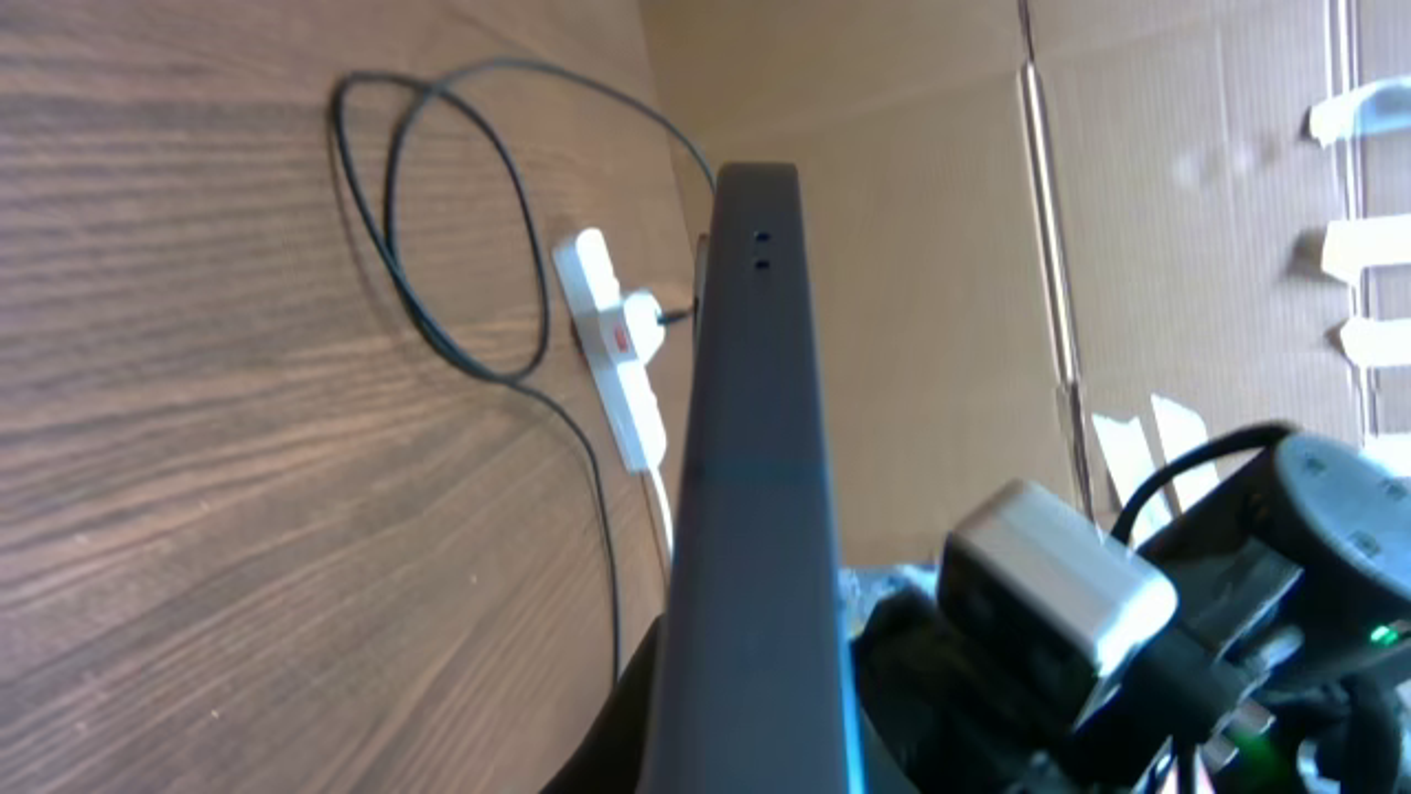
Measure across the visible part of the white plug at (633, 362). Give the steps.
Actual size ≈ 20.4 cm
Edges: (589, 230), (663, 452)
Size in the image = √((663 - 589)² + (452 - 230)²) = 234 px
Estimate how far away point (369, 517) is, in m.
0.335
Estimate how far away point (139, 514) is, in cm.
23.6
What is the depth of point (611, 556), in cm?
57.3
